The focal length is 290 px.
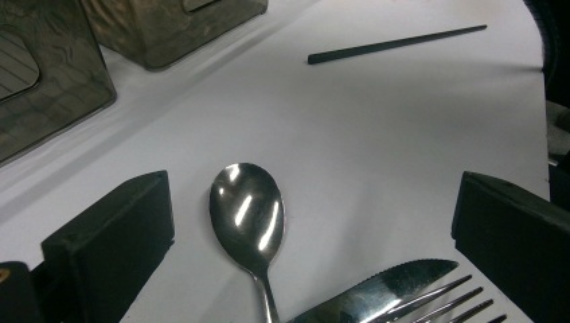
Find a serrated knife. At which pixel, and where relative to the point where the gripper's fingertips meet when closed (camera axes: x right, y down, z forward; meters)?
(383, 285), offset (0.034, 0.047, 0.015)

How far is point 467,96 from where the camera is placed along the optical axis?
0.241 metres

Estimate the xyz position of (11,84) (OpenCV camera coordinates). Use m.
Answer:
(-0.127, -0.036, 0.135)

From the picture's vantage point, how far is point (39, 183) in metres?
0.145

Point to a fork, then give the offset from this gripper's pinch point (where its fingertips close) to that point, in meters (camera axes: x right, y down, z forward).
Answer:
(451,303), offset (0.064, 0.056, 0.015)

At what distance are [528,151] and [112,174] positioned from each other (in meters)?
0.270

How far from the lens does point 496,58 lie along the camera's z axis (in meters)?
0.289

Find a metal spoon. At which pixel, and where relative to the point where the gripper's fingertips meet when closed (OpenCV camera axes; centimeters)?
(248, 213), offset (-2.7, 1.7, 2.3)

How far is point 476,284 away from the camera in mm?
137

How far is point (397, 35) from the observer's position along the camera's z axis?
0.971ft

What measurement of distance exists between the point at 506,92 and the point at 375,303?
0.234 m

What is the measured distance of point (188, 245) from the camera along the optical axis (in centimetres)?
13.3

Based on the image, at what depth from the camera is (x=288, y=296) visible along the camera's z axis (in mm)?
124

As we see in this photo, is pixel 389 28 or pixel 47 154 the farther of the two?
pixel 389 28

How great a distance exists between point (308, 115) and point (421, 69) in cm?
13.0

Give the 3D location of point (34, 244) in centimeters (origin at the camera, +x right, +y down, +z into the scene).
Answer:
(-10.9, 3.6, 12.6)

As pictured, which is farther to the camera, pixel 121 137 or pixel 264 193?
pixel 121 137

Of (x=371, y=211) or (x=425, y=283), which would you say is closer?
(x=425, y=283)

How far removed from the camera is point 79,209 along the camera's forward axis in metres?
0.139

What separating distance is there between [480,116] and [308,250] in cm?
18.2
